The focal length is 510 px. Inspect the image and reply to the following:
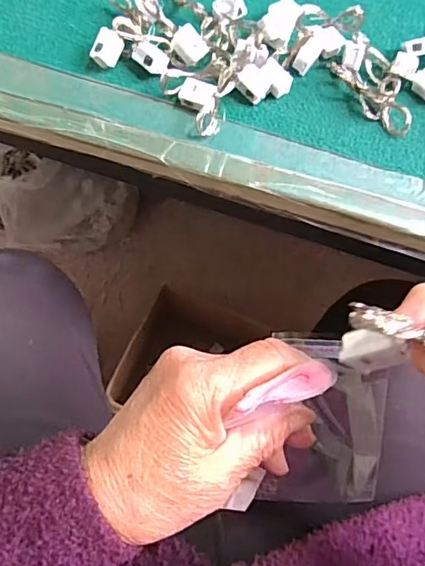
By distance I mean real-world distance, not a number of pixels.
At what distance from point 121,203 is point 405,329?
0.733m

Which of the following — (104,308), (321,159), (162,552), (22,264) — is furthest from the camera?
(104,308)

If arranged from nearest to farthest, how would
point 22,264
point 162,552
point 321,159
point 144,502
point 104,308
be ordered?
point 144,502 → point 162,552 → point 321,159 → point 22,264 → point 104,308

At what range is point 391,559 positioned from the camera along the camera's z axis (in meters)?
0.331

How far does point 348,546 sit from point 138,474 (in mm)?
171

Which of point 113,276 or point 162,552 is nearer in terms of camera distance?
point 162,552

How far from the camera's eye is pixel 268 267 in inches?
37.81

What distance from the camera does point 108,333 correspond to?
931mm

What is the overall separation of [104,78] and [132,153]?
76 mm

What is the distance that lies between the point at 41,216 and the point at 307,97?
2.023ft

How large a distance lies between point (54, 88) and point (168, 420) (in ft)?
0.996

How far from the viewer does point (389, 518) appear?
34.9cm

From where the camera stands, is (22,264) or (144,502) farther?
(22,264)

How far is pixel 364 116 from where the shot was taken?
409 millimetres

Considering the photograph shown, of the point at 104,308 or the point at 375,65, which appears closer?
the point at 375,65

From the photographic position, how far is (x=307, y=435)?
0.273 m

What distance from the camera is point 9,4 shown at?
0.434 metres

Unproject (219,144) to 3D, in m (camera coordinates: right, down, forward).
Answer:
(0.005, -0.108, 0.392)

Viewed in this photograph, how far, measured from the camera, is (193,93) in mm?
394

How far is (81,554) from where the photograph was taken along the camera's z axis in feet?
0.708

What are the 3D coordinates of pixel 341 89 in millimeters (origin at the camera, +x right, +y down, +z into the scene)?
(107, -162, 418)

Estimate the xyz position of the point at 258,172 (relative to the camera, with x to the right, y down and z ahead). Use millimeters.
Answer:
(35, -84, 382)

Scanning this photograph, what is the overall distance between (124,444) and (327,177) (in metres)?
0.256
